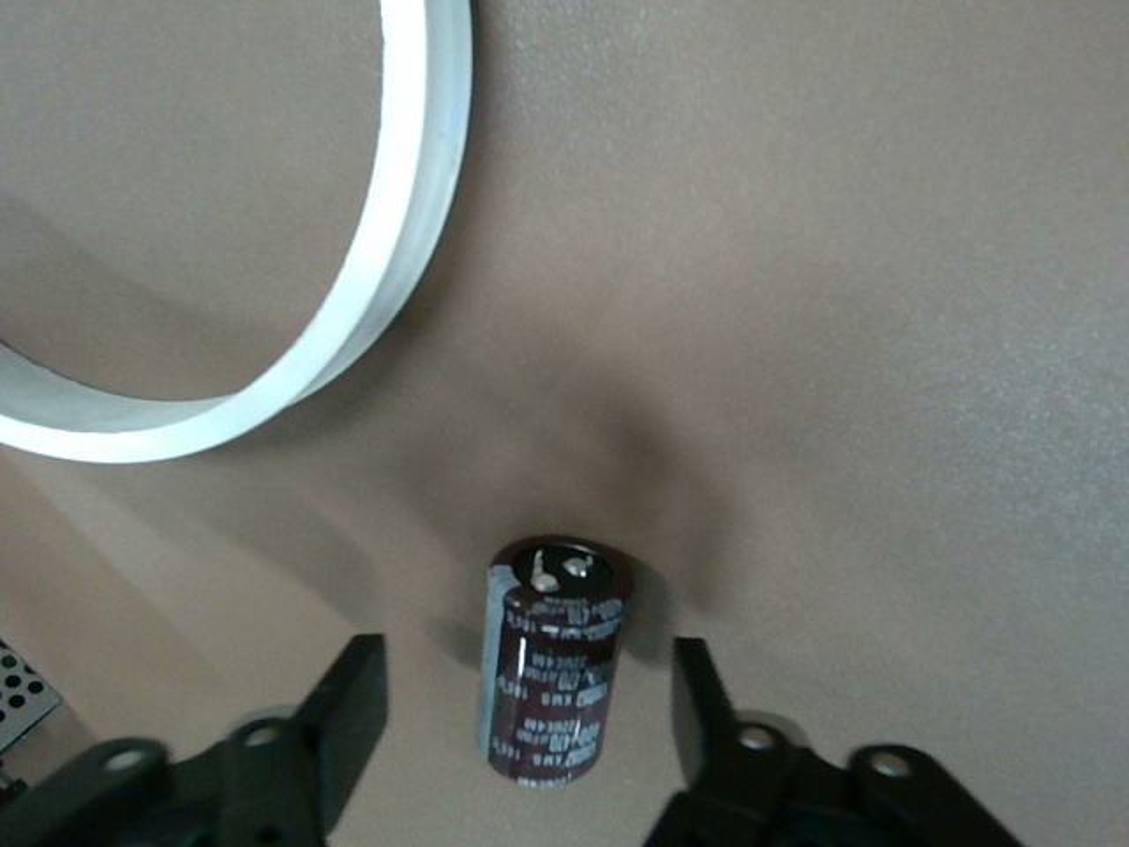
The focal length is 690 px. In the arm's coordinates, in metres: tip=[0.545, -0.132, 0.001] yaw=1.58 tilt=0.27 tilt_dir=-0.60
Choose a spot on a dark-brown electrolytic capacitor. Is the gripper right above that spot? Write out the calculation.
Dark-brown electrolytic capacitor: at (556, 657)
Going straight down, the gripper lands at: (527, 689)
Gap right in the picture ≈ 0.012 m
Gap up in the picture ≈ 0.027 m
Picture right, in the arm's axes = (cos(yaw), sin(yaw)) = (cos(1.58), sin(1.58)) = (-0.009, 1.000)
Picture up, in the arm's axes = (-sin(yaw), cos(yaw)) = (-1.000, -0.009)
Move = gap right × picture right + gap up × picture up = 0.012 × (-0.009, 1.000) + 0.027 × (-1.000, -0.009) = (-0.027, 0.012) m
Target = tip + move = (0.545, -0.132) + (-0.027, 0.012) = (0.518, -0.120) m
Length of the move = √((-0.027)² + 0.012²) = 0.030 m
Lined up (within 0.02 m)? 0.030 ≥ 0.02, so no
